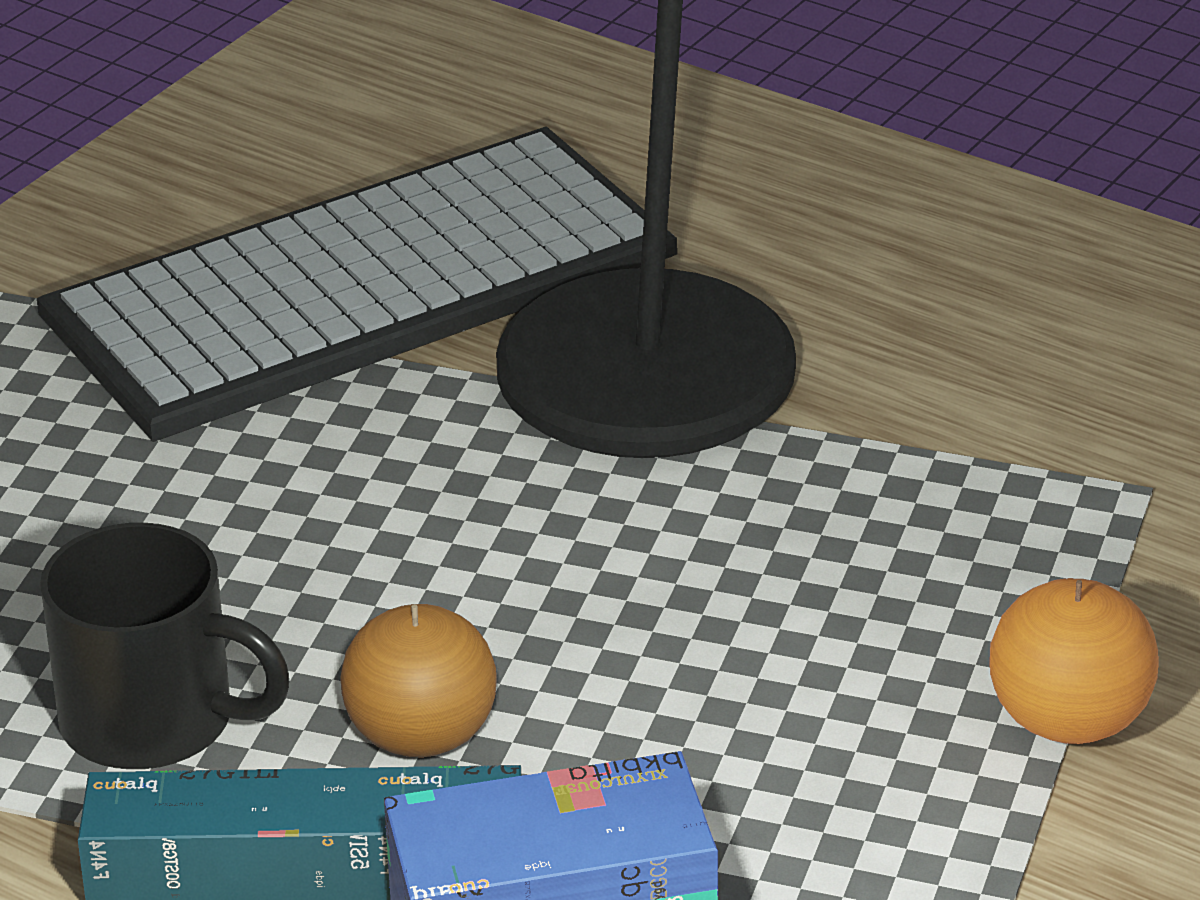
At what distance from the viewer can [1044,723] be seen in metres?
1.673

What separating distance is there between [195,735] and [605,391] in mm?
302

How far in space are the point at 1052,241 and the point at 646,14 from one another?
1705 mm

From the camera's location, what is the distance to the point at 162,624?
165.6cm

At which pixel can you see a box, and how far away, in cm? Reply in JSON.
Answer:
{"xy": [249, 831], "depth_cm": 160.8}

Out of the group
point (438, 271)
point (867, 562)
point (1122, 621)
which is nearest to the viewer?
point (1122, 621)

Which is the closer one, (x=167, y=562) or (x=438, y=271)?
(x=167, y=562)

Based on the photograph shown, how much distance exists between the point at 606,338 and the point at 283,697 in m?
0.324

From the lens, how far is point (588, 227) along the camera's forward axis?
2.010m

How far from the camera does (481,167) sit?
2057 mm

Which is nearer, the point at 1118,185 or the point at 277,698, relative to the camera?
the point at 277,698

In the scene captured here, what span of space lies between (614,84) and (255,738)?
0.577 m

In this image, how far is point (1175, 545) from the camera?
1817mm

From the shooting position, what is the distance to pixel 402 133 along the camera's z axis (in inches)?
83.57

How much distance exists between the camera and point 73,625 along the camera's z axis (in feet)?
5.440

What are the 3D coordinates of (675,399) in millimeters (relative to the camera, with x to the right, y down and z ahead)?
(36, -24, 1883)

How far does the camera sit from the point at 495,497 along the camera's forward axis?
185.2 cm

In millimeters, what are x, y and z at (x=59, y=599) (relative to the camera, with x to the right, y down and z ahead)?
(-236, 65, 1704)
